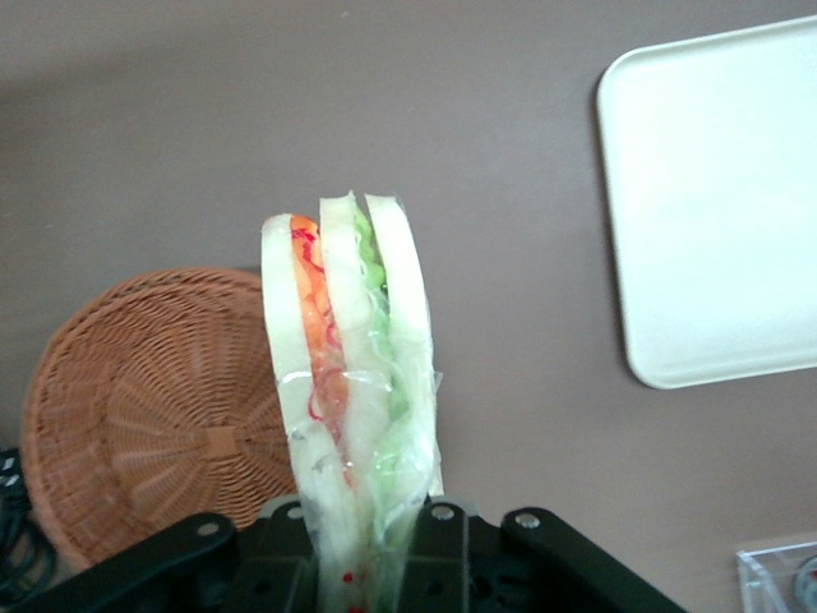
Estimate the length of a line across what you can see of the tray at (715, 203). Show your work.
True size ~ 26.9 cm
Edge pixels: (703, 37), (743, 376)
Apparent size = sqrt((743 - 703)**2 + (376 - 37)**2) = 341 px
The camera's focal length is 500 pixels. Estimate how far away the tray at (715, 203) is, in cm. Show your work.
Distance from the camera = focal length * true size / apparent size = 500 * 26.9 / 341 = 39.4 cm
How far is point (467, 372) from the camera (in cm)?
41.6
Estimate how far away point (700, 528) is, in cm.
42.4
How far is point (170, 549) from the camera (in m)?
0.102
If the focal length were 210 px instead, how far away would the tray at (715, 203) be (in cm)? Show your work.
Distance from the camera = focal length * true size / apparent size = 210 * 26.9 / 341 = 16.6 cm
